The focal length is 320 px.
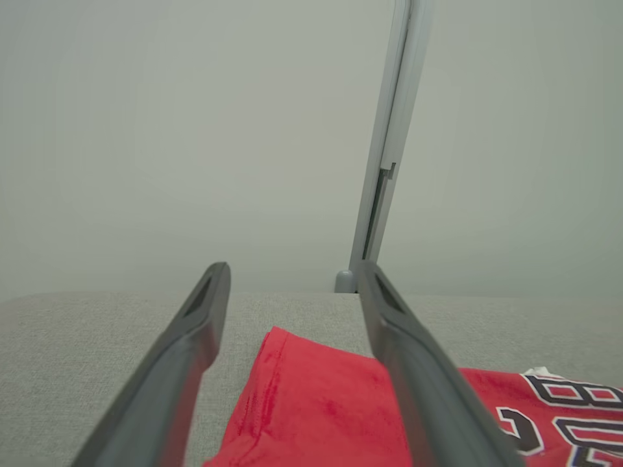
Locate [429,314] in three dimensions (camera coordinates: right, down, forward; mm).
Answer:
(153, 105, 411)

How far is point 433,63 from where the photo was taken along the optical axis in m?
0.607

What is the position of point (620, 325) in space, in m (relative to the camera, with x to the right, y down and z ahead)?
(0.432, 0.129, 0.434)

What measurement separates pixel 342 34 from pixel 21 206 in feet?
2.362

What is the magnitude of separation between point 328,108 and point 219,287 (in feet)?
1.953

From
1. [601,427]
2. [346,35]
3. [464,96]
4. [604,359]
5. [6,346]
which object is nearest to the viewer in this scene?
[601,427]

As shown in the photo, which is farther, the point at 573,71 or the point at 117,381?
the point at 573,71

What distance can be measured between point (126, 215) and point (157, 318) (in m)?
0.399

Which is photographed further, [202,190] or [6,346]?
[202,190]

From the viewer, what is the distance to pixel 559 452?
0.646 feet

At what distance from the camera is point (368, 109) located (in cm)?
63.5

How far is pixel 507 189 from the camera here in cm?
71.8

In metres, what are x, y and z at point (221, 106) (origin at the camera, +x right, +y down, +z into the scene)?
(-0.169, -0.239, 0.600)

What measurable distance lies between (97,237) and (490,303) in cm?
75.6

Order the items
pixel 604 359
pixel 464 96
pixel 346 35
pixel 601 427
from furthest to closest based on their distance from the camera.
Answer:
1. pixel 464 96
2. pixel 346 35
3. pixel 604 359
4. pixel 601 427

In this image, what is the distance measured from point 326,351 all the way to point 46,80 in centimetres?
66.8

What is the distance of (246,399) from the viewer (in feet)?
0.803

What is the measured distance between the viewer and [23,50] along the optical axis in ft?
1.708

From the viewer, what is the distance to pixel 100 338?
308mm

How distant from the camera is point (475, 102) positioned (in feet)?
2.101

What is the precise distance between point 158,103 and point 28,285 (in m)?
0.525

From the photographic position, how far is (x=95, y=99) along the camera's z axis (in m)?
0.566

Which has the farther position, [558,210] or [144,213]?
[558,210]
